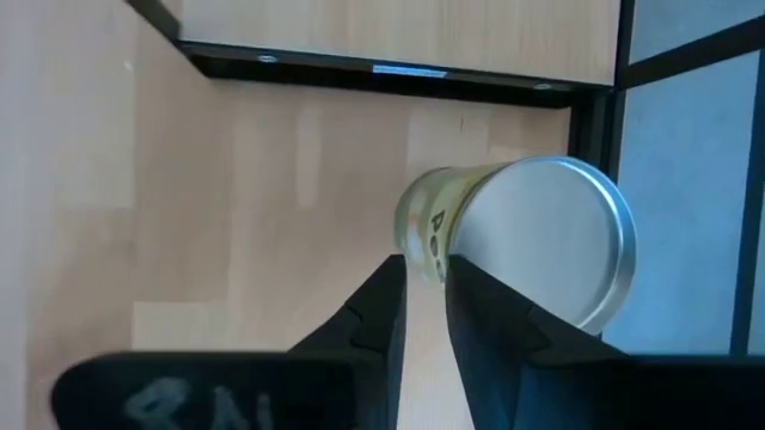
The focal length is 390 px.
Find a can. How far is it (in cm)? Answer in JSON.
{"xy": [530, 215], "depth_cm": 12.7}
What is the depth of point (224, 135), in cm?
20.3
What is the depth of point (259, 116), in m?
0.205
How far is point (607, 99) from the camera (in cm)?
20.9
